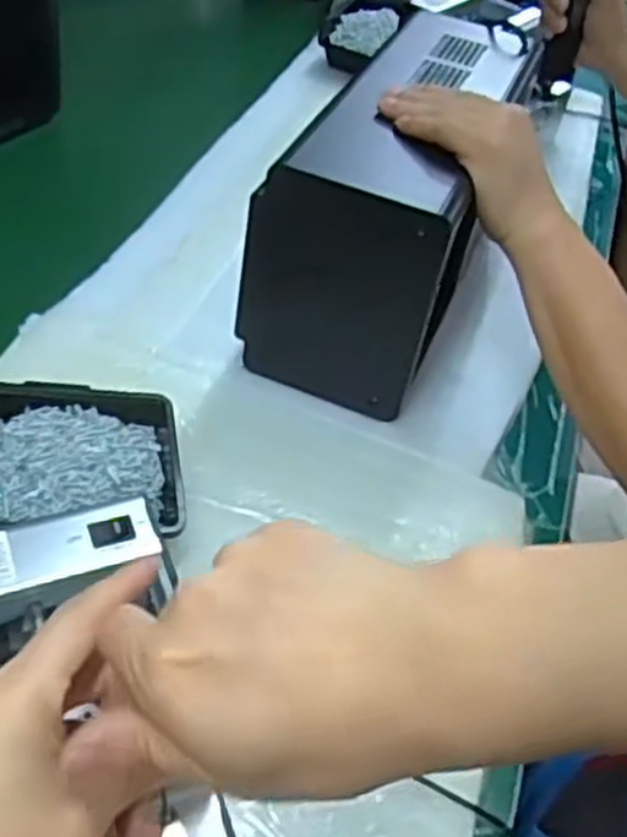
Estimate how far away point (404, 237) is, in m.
0.732
